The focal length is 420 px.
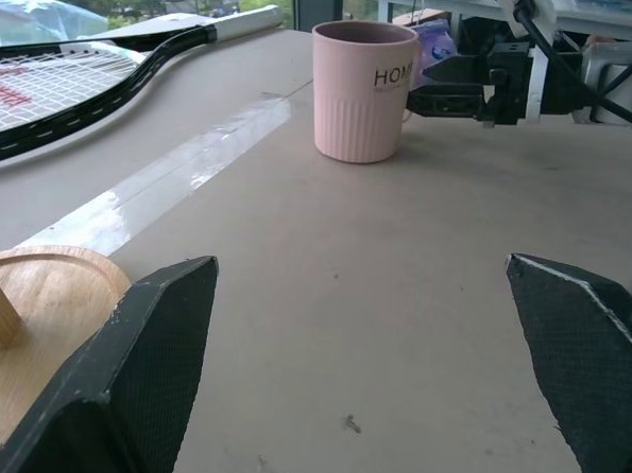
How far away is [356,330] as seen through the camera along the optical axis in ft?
0.708

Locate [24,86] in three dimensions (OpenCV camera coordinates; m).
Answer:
(-0.325, -0.168, 0.472)

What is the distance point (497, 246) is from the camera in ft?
0.888

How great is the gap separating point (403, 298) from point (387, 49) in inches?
7.30

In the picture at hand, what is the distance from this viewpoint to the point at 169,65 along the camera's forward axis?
1.893 ft

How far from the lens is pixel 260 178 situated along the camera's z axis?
0.341 meters

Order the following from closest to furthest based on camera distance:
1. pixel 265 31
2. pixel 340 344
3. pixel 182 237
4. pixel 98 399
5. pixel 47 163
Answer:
pixel 98 399 → pixel 340 344 → pixel 182 237 → pixel 47 163 → pixel 265 31

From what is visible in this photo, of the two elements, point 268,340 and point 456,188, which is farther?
point 456,188

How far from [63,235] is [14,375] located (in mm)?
118

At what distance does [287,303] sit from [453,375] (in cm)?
9.3

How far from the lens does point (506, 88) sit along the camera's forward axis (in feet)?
1.087

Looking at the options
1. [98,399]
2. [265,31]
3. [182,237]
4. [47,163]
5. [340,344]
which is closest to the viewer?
[98,399]

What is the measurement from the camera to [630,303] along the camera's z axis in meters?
0.068

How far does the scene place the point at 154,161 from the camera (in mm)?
362

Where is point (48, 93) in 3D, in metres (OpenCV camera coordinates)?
(-0.289, -0.155, 0.456)

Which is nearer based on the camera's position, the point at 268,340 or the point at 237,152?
the point at 268,340

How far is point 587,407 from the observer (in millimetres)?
71

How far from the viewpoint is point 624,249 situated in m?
0.268

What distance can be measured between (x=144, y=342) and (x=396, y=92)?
0.309 metres

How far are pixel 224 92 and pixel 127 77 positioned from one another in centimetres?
10.6

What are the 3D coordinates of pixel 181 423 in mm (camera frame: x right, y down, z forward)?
(-25, 35, 77)

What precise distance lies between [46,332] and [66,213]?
0.409ft

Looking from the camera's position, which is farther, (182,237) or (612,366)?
(182,237)
